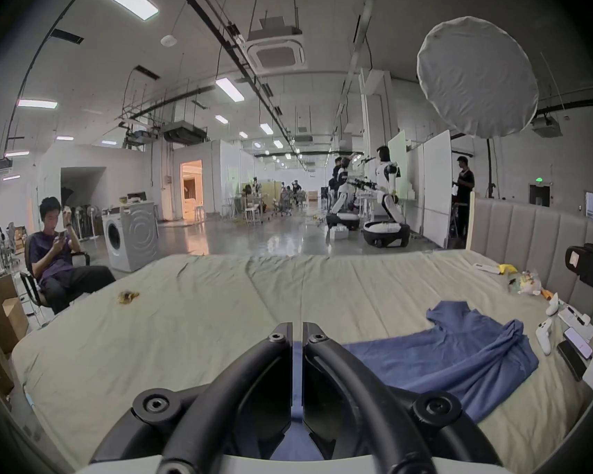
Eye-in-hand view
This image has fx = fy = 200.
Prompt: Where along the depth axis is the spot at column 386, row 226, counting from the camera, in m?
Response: About 2.65 meters.

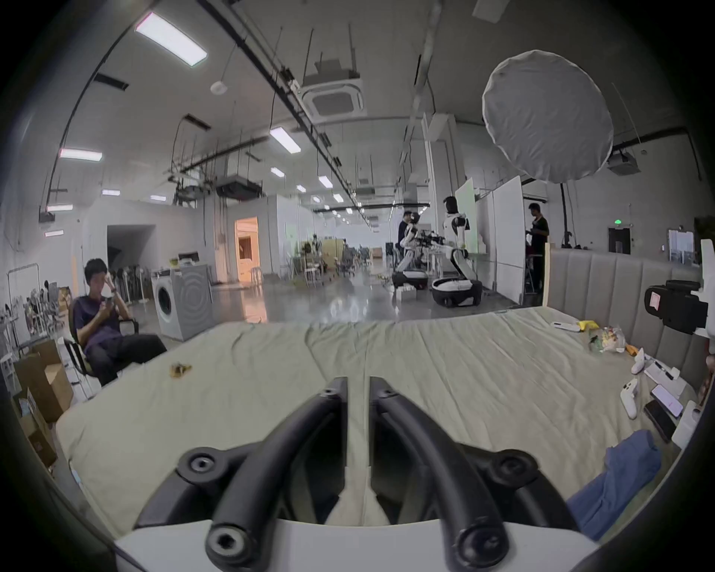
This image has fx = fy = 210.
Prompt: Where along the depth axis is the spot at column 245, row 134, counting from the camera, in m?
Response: About 4.16 meters.

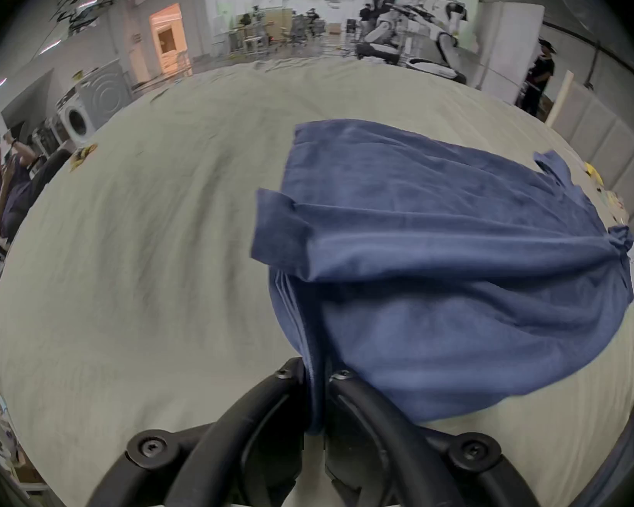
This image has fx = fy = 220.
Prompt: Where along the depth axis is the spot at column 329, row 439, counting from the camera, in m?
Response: About 0.08 meters.

